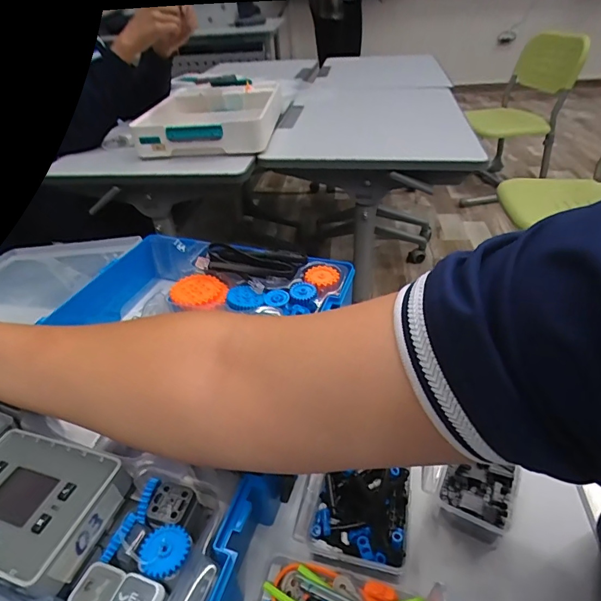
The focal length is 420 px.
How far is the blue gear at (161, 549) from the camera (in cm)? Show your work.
Edge pixels: (164, 525), (164, 579)
Physical size ≈ 3.0 cm
Apparent size = 579 − 525 = 54 px
Depth = focal length × physical size ÷ apparent size = 420 × 3.0 ÷ 54 = 23.3 cm
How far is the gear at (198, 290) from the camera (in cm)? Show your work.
Edge pixels: (169, 290), (228, 291)
Physical size ≈ 6.0 cm
Apparent size = √((228 − 169)² + (291 − 290)²) = 59 px
Depth = focal length × physical size ÷ apparent size = 420 × 6.0 ÷ 59 = 42.7 cm
